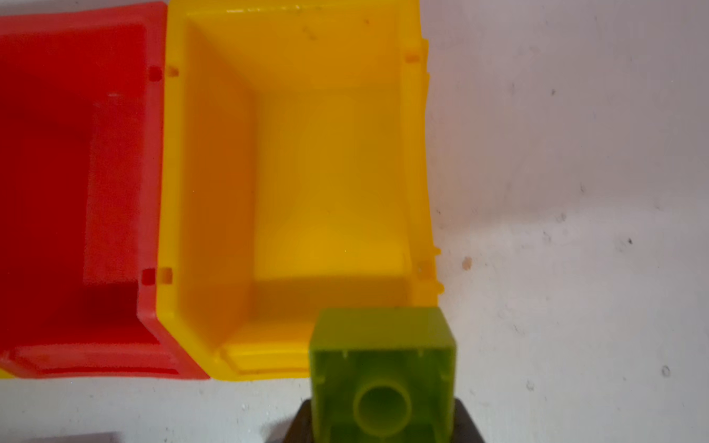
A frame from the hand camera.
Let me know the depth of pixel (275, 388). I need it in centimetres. Close to 23.2 centimetres.
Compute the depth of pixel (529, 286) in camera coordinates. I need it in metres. 0.213 metres from the camera.
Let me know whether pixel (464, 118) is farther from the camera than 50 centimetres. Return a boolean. False
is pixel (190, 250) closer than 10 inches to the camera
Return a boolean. True
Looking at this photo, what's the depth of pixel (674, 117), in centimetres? Pixel (674, 117) sits about 20.7 centimetres away.
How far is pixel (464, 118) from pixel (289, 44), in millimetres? The distance is about 115 millimetres.
